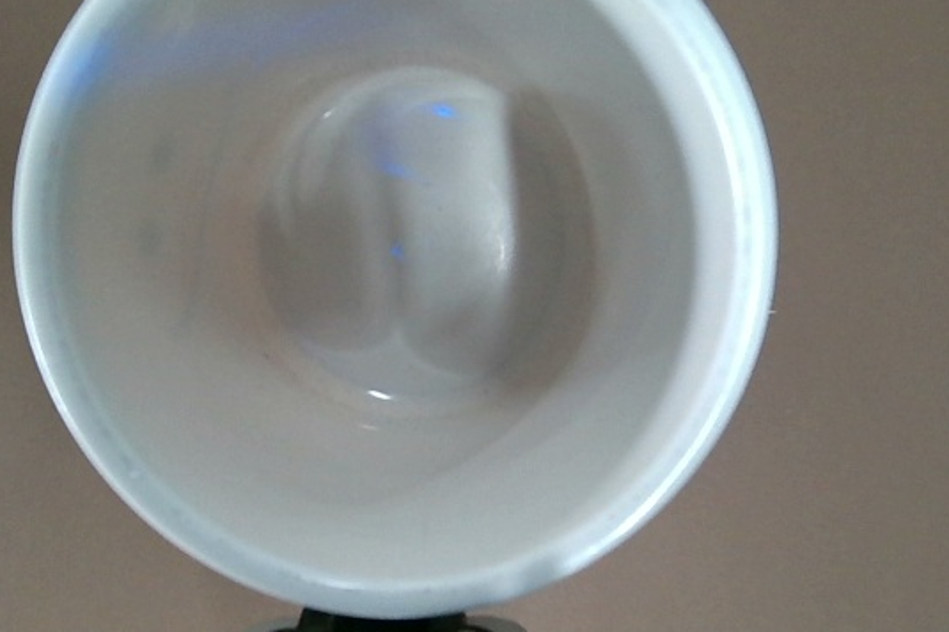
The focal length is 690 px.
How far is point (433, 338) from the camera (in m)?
0.17
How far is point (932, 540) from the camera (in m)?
0.23
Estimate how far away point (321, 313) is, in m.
0.16
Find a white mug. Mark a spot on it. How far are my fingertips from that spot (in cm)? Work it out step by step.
Where the fingertips would meet: pixel (391, 586), depth ≈ 16.4 cm
White mug: pixel (394, 199), depth ≈ 16.1 cm
Forward = object depth - fingertip depth = 16.1 - 16.4 = -0.3 cm
Right of the fingertips ≈ 0.1 cm
Down from the fingertips ≈ -9.2 cm
Straight-line distance = √(forward² + right² + down²) = √((-0.3)² + 0.1² + (-9.2)²) = 9.2 cm
